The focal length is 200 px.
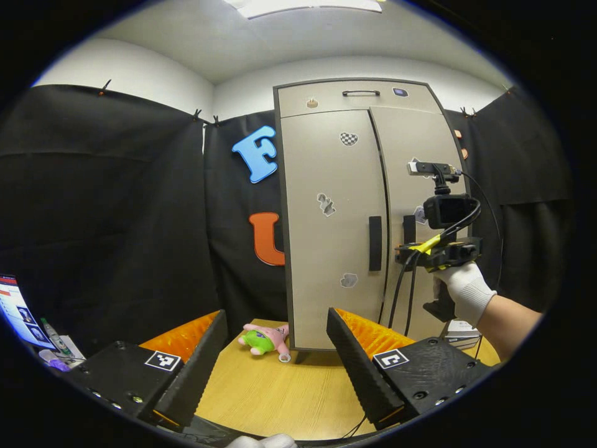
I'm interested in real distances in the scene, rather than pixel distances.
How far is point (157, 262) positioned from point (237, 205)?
525 mm

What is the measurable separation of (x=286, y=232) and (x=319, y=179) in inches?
6.66

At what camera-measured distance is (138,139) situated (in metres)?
0.62

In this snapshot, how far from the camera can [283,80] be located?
1186 millimetres

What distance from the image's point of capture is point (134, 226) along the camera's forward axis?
2.102 feet

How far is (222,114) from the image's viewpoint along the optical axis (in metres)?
1.26

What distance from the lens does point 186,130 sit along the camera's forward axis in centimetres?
86.5

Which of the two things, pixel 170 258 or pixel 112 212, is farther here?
pixel 170 258

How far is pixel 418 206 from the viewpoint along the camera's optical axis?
1.404 feet

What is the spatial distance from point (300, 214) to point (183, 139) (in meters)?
0.87

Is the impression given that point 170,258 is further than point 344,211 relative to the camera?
Yes

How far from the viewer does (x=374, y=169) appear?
0.45 m

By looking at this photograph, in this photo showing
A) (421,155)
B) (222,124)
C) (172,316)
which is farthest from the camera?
(222,124)

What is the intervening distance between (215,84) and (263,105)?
738 mm

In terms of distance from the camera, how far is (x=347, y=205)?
466 mm

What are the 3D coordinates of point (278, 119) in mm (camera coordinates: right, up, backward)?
(-50, 338, -492)

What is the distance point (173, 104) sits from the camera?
0.99 metres

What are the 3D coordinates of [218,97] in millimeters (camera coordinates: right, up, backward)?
(-657, 1262, -1299)

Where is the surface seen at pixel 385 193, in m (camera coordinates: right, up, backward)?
(0.216, 0.086, -0.452)

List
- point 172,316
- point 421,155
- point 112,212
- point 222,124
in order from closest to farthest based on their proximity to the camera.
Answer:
point 421,155 < point 112,212 < point 172,316 < point 222,124

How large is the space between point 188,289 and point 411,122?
1181 millimetres

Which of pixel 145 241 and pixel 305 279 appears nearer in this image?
pixel 305 279

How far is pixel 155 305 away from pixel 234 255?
1.704 ft
